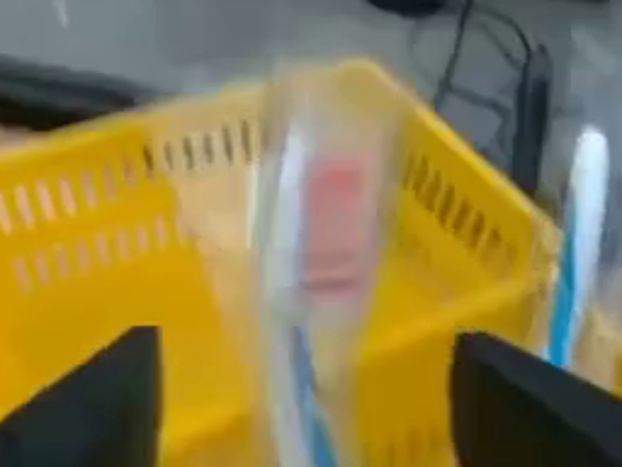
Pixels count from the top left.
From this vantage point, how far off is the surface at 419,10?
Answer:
2152 millimeters
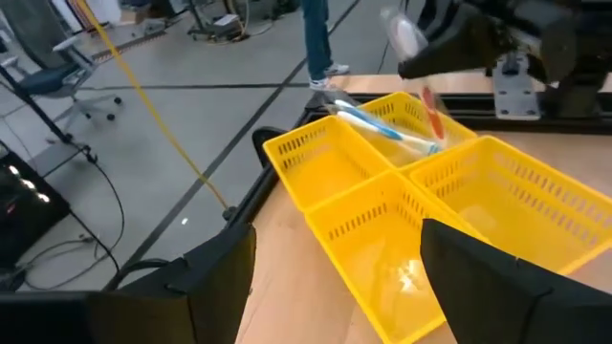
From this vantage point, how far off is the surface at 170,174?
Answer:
2038 millimeters
